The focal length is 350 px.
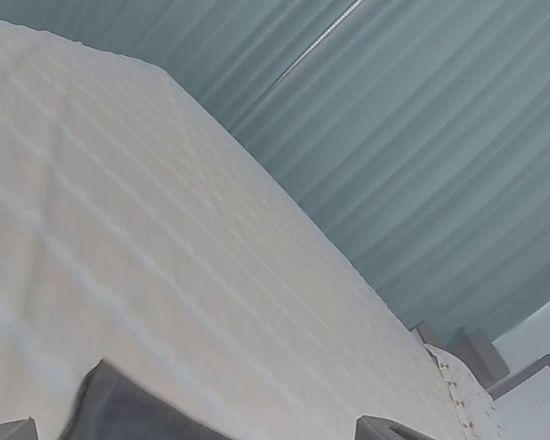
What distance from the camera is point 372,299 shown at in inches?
43.45

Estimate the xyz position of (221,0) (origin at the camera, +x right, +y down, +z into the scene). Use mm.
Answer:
(-176, -869, 1260)

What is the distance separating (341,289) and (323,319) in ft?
0.868

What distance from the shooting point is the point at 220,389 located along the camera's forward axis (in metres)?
0.272

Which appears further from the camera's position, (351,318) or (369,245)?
(369,245)

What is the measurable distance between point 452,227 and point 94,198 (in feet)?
5.129

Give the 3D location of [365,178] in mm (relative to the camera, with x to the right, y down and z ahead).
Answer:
(374, -172, 1464)

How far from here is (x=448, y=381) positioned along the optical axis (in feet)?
4.023

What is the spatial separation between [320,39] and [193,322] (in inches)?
51.20

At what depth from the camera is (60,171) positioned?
0.966ft

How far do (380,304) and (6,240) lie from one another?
1.163 metres

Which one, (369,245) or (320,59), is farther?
(369,245)

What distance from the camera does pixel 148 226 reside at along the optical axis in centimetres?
35.7

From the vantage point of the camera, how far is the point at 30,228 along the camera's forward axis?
0.218 meters

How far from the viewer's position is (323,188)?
1478mm

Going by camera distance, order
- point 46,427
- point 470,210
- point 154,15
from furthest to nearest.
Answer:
point 470,210
point 154,15
point 46,427

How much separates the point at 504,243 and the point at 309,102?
1114mm

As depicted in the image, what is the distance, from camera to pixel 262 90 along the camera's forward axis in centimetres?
136.0

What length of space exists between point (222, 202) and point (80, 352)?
422mm

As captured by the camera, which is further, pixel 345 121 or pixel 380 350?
pixel 345 121

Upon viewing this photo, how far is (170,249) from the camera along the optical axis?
1.175 ft

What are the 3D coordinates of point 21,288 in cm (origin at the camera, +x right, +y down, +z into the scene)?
(-15.8, 4.1, 17.9)

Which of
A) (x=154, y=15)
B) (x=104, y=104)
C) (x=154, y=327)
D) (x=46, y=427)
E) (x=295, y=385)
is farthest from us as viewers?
(x=154, y=15)
